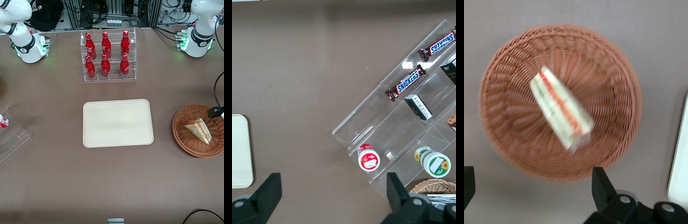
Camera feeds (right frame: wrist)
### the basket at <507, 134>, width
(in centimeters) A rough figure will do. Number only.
29

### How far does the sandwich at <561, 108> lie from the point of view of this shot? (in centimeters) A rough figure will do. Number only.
31

